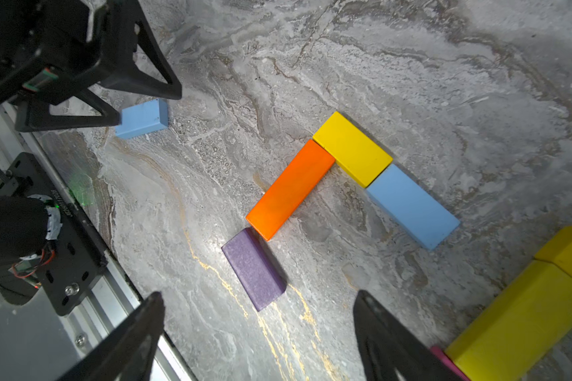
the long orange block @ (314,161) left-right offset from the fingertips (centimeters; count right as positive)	+4.5
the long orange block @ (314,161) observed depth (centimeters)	19.6
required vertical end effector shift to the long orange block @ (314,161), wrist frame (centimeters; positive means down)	-1.3
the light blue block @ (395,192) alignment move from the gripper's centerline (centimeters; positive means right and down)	(+10.5, +0.0)
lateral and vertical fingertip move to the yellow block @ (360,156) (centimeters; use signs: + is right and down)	(+8.2, -2.0)
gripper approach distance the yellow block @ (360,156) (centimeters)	11.2
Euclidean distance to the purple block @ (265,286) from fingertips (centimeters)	10.2
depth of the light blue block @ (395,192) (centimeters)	17.5
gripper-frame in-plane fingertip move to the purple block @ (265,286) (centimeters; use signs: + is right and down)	(+0.3, +7.4)
